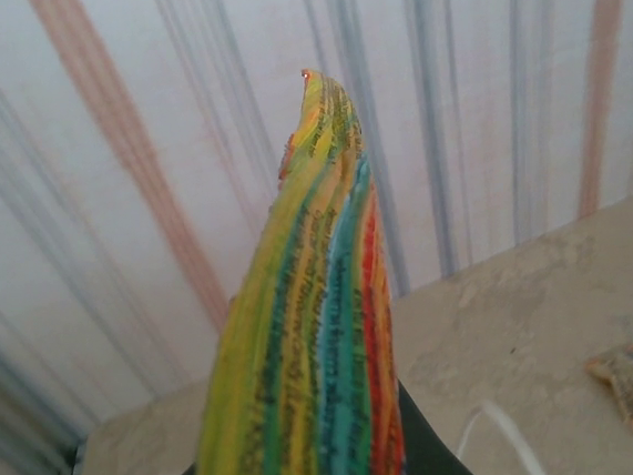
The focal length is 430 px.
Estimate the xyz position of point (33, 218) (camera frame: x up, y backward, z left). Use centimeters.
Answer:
(2.1, -47.5, 31.2)

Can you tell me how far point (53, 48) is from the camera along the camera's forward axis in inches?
15.86

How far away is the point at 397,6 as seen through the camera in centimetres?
47.2

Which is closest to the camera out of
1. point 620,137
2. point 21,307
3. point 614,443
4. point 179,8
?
point 179,8

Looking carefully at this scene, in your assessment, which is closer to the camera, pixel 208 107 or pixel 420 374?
pixel 208 107

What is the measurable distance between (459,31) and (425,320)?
0.39m

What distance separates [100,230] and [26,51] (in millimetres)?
197

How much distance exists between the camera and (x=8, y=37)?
38.9 centimetres

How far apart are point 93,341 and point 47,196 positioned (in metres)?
0.21

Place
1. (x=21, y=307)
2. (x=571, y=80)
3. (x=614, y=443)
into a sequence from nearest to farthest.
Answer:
1. (x=614, y=443)
2. (x=21, y=307)
3. (x=571, y=80)

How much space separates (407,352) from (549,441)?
196 mm

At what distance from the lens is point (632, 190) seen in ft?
2.40

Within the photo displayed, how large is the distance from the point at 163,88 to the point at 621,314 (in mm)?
628

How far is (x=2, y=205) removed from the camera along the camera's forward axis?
46.0 cm

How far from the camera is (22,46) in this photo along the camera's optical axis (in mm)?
395

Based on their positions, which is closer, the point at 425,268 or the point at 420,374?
the point at 420,374

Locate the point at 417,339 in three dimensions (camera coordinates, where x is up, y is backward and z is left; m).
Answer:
(-0.144, -0.617, -0.144)

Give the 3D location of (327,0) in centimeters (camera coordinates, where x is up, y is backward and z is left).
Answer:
(25.1, -44.9, -1.2)

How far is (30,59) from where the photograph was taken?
0.40 meters

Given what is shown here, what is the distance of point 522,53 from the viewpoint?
544 millimetres

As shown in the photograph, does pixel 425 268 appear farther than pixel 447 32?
Yes

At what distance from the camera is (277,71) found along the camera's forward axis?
0.47 m

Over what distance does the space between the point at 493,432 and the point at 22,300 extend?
571 mm
